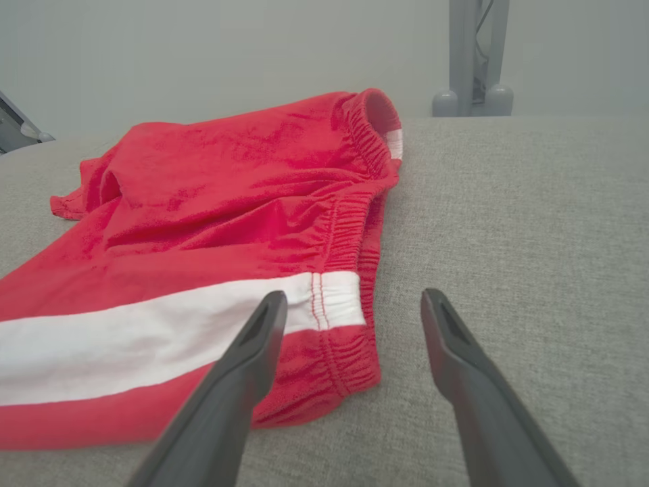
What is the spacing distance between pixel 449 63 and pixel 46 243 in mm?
504

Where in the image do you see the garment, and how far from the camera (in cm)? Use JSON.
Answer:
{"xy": [221, 196], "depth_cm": 19.6}

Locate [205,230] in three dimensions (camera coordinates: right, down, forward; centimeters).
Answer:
(-6.6, -0.7, 19.0)

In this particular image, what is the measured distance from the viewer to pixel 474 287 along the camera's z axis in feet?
0.477

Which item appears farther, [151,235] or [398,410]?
[151,235]

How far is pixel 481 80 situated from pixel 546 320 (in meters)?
0.454

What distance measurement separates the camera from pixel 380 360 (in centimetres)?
13.4

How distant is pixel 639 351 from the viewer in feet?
0.363

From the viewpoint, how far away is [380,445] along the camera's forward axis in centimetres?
11.5

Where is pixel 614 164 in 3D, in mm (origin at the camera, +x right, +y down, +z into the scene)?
(170, -46, 180)

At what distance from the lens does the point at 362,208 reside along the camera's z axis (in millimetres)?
150

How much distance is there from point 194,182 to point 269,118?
0.073m

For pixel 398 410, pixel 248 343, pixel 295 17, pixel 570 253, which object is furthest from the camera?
pixel 295 17

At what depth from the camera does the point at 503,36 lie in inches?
16.21

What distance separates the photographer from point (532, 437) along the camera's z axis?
58mm

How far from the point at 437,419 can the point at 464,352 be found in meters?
0.051

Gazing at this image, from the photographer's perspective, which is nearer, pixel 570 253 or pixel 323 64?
pixel 570 253

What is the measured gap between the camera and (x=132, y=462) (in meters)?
0.134
